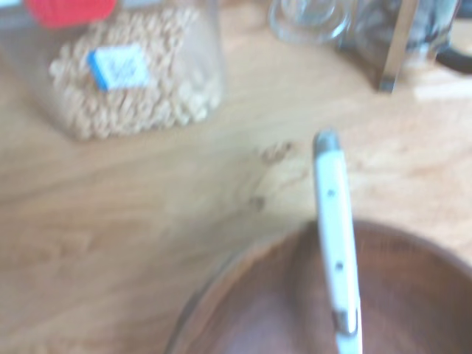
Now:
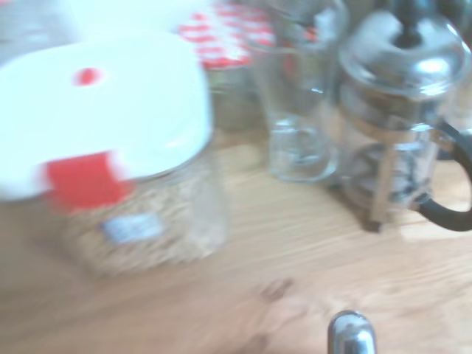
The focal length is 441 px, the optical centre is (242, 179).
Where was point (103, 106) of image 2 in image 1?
out of view
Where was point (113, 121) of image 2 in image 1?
out of view
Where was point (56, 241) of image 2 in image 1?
[39, 104]
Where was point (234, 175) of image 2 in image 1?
[233, 37]
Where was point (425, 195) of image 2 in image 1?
[445, 43]
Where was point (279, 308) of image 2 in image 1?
[279, 169]
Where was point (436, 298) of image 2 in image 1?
[448, 157]
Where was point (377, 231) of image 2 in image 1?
[389, 91]
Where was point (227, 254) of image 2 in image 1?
[224, 116]
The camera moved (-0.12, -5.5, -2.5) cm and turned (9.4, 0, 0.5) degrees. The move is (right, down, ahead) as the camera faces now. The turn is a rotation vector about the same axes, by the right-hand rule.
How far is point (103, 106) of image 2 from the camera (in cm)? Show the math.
In image 1: out of view, so can't triangulate
Estimated depth ≈ 29.9 cm
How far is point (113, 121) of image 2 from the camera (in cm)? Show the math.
In image 1: out of view, so can't triangulate
Estimated depth ≈ 28.9 cm
